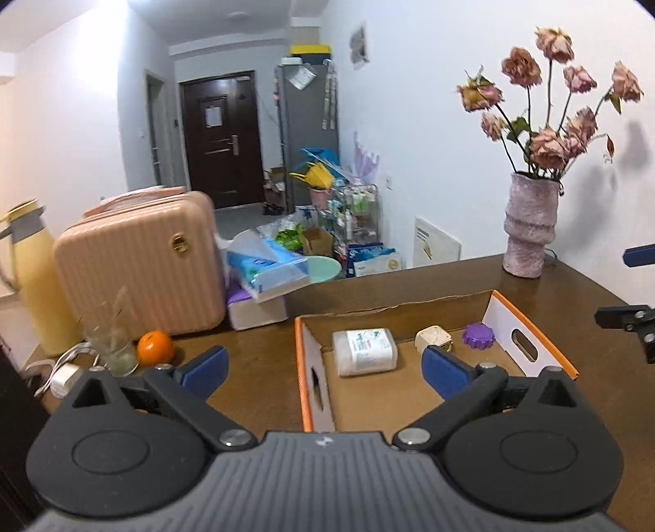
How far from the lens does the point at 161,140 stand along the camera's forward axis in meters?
3.21

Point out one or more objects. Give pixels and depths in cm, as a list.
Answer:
- white pack (364, 351): 39.0 cm
- cardboard box (508, 317): 40.9 cm
- orange (154, 347): 40.7 cm

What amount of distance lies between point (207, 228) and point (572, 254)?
883 millimetres

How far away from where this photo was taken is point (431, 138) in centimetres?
129.3

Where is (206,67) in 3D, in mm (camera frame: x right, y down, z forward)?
(-1742, -2972, 3439)

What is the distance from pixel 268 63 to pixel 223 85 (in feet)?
2.38

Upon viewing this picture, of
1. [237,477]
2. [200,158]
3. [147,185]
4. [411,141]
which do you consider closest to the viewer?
[237,477]

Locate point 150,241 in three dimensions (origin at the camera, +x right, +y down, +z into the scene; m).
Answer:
(-0.266, -0.048, 0.405)

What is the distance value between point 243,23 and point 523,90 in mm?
3728

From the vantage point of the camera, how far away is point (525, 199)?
543mm

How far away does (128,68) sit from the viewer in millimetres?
1868

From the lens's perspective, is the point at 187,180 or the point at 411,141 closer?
the point at 411,141

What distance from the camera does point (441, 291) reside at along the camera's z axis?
59.1 centimetres

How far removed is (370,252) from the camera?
195.1 centimetres

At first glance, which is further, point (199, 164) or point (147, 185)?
point (199, 164)

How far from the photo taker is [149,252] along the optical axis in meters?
0.41

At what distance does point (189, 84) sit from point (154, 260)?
4.47m

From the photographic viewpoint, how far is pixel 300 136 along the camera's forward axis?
271.1 cm
